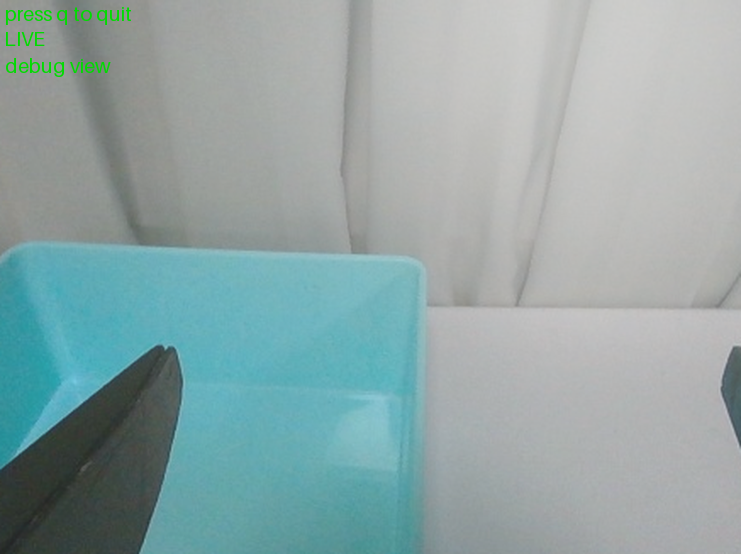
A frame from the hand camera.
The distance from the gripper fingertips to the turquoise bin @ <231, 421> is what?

34.5 centimetres

